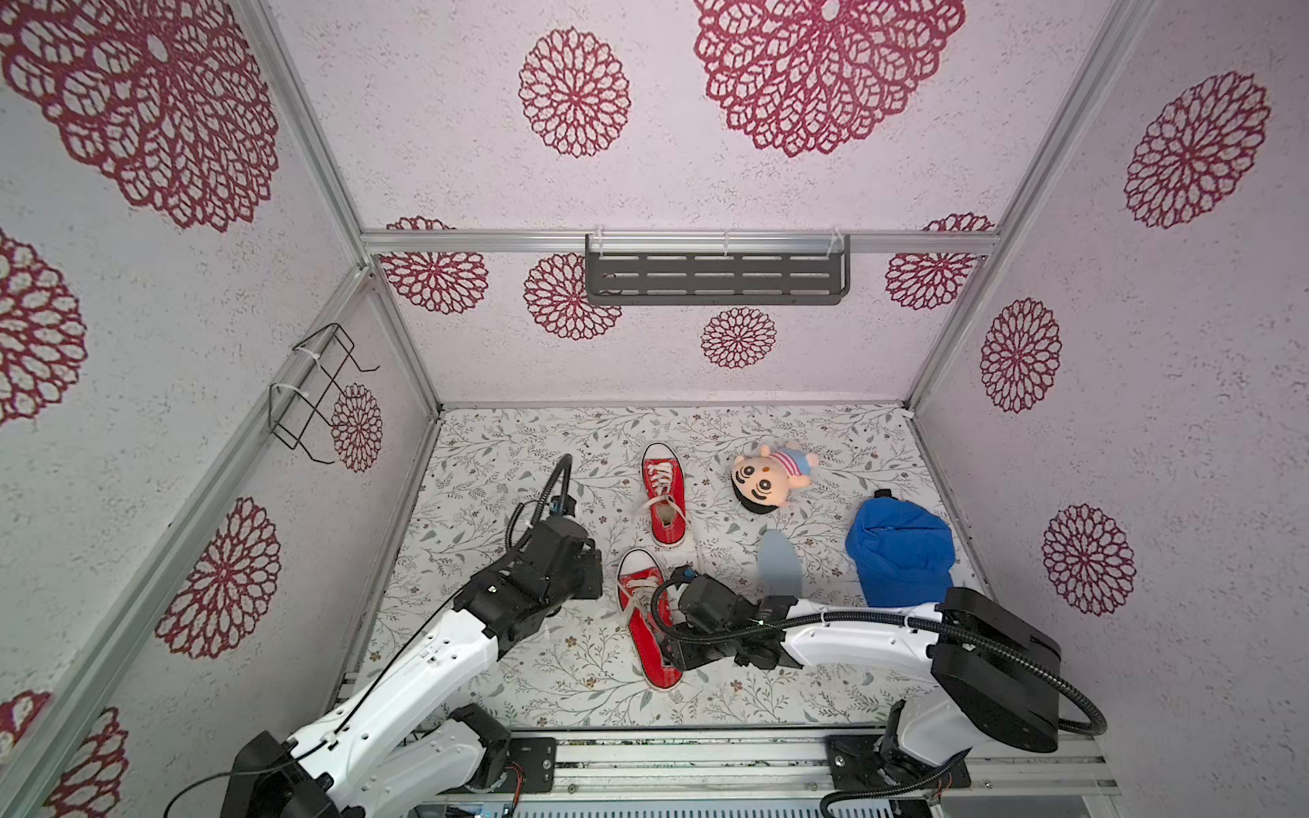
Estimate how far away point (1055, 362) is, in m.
0.854
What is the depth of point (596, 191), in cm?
89.0
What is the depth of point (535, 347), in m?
1.151
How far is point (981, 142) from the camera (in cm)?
83.9
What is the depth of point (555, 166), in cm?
86.2
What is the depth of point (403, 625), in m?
0.897
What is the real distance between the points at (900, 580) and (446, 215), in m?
1.064
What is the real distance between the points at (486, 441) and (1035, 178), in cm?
116.0
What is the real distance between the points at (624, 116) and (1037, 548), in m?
1.013
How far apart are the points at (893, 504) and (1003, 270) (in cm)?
49.3
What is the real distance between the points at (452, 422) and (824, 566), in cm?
89.1
